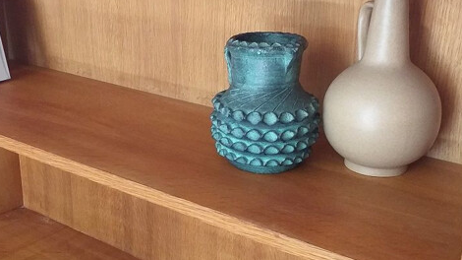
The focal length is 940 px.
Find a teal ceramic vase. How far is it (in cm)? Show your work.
Pixel: (264, 104)
Opposite edges: (264, 32), (264, 173)
Apparent span = 173 - 32 = 141 px
True span ≈ 19.2 cm
Distance from the camera = focal length × true span / apparent span = 940 × 19.2 / 141 = 128.0 cm
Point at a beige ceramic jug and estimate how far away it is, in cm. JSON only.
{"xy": [383, 90], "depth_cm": 119.9}
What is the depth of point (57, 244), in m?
1.89
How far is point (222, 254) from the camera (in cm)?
164.6
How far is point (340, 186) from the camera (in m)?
1.26
